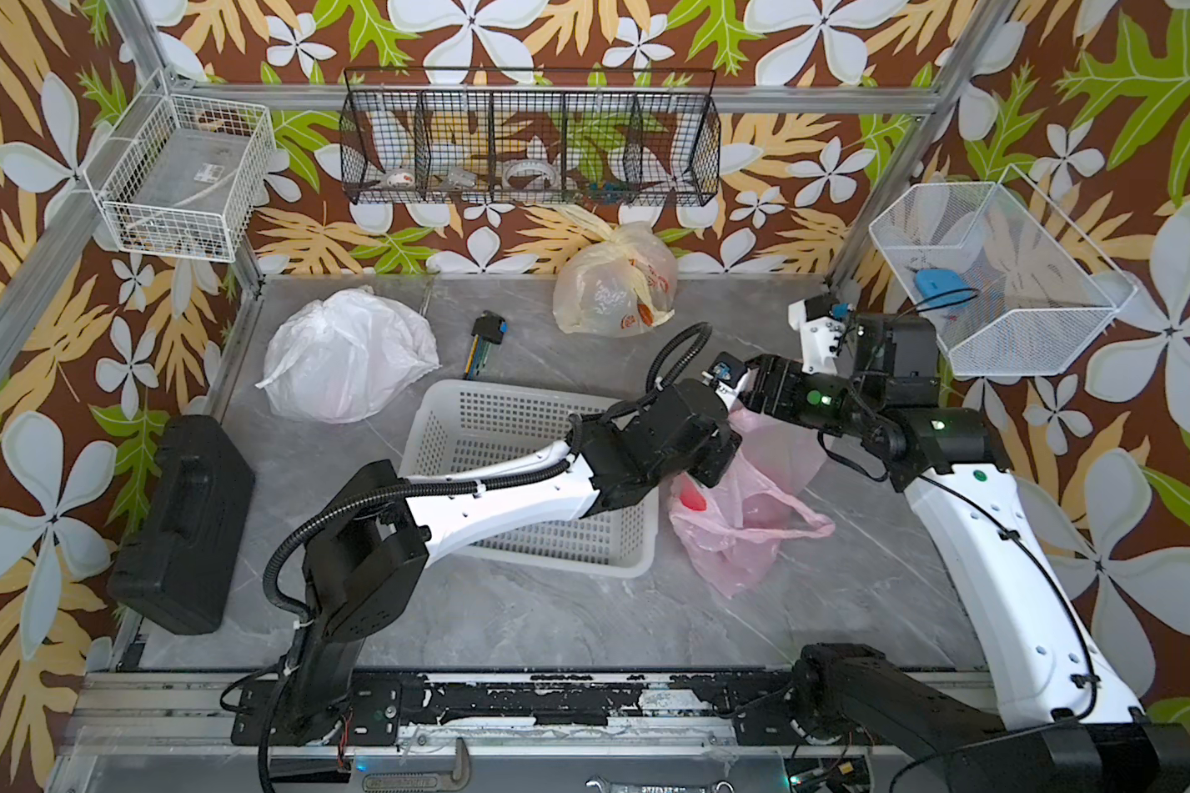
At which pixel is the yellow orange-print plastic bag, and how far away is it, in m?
(621, 285), 1.068 m
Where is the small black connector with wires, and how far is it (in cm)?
(488, 331), 112.4 cm
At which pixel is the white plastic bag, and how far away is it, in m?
(378, 350), 0.966 m
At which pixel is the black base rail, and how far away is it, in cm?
(761, 705), 74.7 cm
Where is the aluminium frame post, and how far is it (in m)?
(904, 174), 1.048 m
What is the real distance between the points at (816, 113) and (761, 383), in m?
0.577
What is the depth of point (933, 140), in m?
0.991
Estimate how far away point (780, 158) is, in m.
1.054
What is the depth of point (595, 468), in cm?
58.8
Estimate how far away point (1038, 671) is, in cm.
40.0
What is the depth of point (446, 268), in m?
1.253
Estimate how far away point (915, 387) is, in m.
0.557
